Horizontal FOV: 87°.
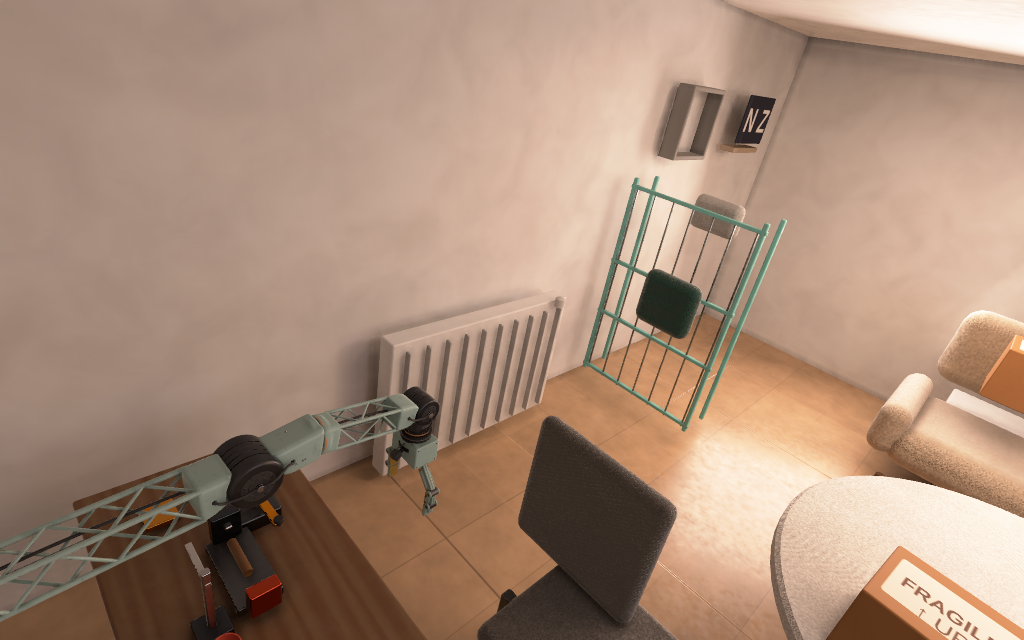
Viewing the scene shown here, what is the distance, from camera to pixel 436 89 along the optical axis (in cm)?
231.2

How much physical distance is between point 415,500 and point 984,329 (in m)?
3.799

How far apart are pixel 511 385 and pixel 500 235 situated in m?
0.940

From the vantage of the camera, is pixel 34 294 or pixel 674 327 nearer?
pixel 34 294

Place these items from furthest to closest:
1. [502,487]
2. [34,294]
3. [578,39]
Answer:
[502,487] → [578,39] → [34,294]

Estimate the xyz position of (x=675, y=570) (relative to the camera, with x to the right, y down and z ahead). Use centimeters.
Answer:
(83.0, 127.1, 274.0)

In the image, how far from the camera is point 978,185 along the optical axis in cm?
398.3

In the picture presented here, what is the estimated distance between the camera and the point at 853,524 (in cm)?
212.8

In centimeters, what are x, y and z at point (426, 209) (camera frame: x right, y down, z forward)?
(-40.6, -52.5, 256.5)

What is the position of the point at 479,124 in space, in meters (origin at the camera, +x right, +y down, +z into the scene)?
(-0.154, -0.925, 2.556)

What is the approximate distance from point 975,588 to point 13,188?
3.377 meters

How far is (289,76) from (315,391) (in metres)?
1.398

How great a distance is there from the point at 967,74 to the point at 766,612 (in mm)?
4006

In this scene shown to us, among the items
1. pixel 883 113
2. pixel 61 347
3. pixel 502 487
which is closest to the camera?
pixel 61 347

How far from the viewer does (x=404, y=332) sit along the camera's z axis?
261.9cm

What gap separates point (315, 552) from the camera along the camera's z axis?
161.0 cm

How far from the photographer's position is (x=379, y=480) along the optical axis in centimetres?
292.6

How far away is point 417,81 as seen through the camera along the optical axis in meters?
2.234

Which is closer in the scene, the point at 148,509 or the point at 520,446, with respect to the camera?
the point at 148,509

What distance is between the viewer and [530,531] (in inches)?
83.63

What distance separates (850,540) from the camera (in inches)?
80.61

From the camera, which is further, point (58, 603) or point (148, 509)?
point (58, 603)

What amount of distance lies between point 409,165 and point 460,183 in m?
0.320
